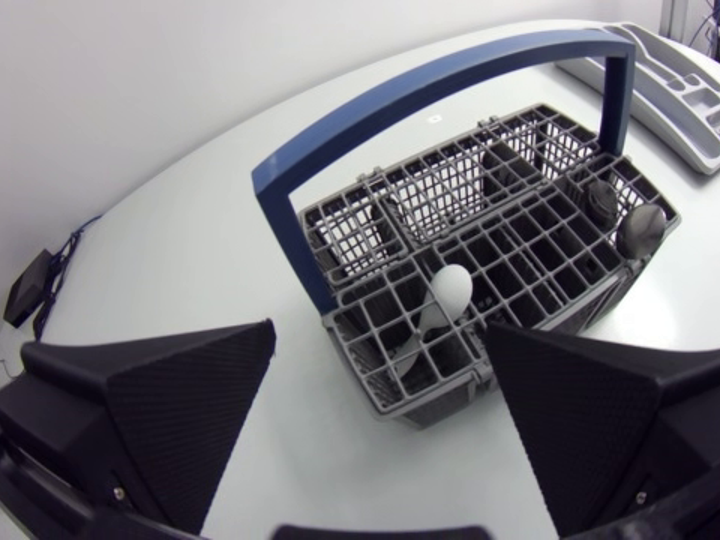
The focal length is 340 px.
Work out how far the spoon @ [450, 290] is from the surface at [320, 177].
The distance separating the spoon @ [450, 290] and the surface at [320, 177] is roughly 313 mm.

How far off is the spoon @ [450, 290] from whoever took this picture?
Seen from the camera, the spoon @ [450, 290] lies at a depth of 160 mm.

For this image, is the camera closer to the surface at [320, 177] or not, when compared with the surface at [534, 431]? Answer yes or no.
no

